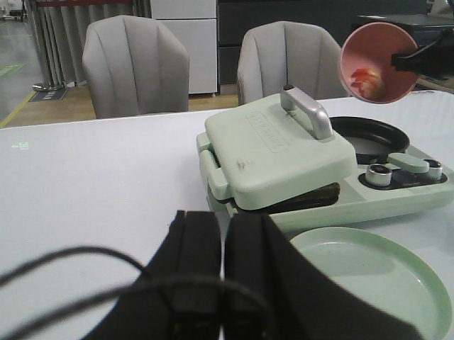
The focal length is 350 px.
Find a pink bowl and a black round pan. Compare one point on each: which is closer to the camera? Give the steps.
Pink bowl: at (369, 47), depth ~ 54.9 cm
Black round pan: at (374, 138), depth ~ 64.7 cm
Comparison: 54.9 < 64.7
Answer: pink bowl
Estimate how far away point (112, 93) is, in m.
1.627
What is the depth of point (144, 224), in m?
0.517
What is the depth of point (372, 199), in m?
0.466
